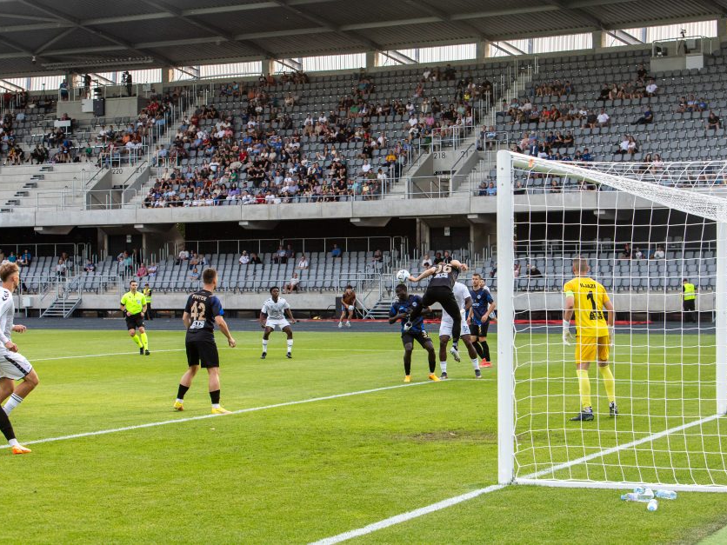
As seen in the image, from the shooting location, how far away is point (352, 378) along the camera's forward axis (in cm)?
1911

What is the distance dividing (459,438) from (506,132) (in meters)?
36.9

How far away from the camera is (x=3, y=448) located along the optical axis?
11079mm

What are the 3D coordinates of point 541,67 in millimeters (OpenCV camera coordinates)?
(8803, -10159, 50010)

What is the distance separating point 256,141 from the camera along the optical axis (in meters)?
52.9

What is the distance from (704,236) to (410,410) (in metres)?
28.3

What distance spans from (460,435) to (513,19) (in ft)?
133

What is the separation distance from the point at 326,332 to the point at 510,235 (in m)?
27.8

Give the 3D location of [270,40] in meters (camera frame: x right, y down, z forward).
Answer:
(-5.04, -12.53, 54.59)

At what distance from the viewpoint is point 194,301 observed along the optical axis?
13.8 m

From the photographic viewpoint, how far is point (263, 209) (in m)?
48.1

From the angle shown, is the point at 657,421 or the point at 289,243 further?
the point at 289,243

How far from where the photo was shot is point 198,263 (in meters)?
50.9

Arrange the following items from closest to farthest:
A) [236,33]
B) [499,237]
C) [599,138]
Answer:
[499,237], [599,138], [236,33]

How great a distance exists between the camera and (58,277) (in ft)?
171

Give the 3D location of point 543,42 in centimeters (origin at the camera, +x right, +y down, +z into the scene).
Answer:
(925, -1181, 5179)

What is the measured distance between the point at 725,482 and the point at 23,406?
10.4 meters

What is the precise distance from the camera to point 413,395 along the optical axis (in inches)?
630

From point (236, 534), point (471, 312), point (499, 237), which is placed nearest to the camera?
point (236, 534)

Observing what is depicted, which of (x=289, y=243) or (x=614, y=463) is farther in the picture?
(x=289, y=243)

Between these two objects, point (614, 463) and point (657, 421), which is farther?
point (657, 421)

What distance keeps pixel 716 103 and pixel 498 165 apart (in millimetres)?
37940

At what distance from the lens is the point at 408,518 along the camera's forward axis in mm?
7401
